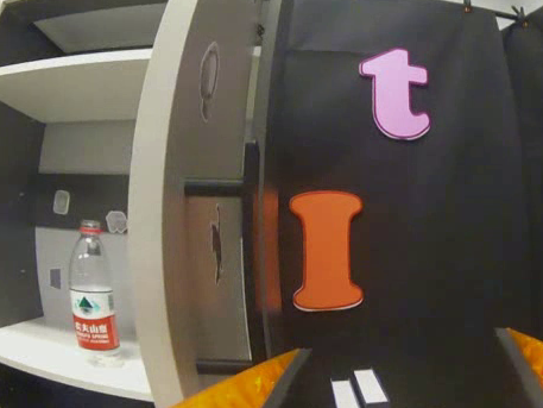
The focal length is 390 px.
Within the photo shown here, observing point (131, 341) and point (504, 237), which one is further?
point (504, 237)

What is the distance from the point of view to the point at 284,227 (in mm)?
857

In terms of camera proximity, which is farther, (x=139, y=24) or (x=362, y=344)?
(x=362, y=344)

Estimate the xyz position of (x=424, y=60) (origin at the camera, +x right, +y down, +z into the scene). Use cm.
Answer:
(40.6, -46.0, 92.2)

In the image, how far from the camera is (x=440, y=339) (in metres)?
0.841

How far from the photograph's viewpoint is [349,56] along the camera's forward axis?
92.4 centimetres

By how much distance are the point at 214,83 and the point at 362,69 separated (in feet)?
2.591

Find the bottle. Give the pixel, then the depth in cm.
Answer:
(93, 306), 46.9 cm

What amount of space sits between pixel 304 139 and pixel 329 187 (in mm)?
143

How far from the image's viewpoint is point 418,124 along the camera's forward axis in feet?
2.940

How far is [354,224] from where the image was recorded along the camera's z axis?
874 millimetres

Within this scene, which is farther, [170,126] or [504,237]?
[504,237]

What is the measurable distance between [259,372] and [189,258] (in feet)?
0.266

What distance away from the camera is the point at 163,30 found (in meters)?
0.161

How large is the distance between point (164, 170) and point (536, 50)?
1156 mm

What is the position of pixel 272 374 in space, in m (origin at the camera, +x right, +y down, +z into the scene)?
(-0.004, 0.073, 0.133)

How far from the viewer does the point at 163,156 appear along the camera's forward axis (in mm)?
154

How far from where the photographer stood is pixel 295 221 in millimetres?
858
